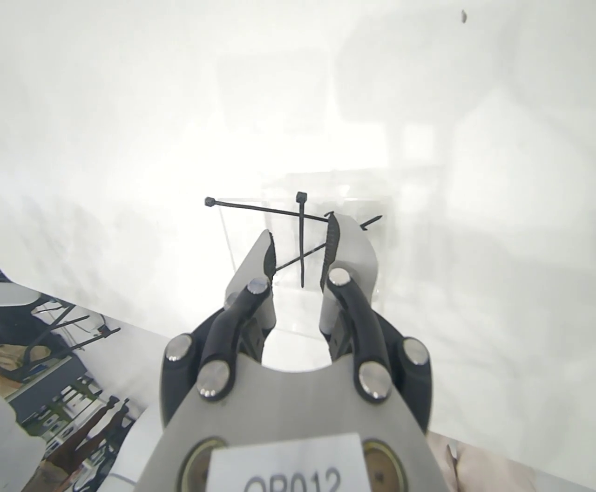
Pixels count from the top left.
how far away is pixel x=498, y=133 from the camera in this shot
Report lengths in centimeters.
10
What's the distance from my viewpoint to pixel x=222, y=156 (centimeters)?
15
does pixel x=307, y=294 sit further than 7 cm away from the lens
yes
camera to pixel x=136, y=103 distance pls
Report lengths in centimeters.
16
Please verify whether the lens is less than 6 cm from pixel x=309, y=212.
no
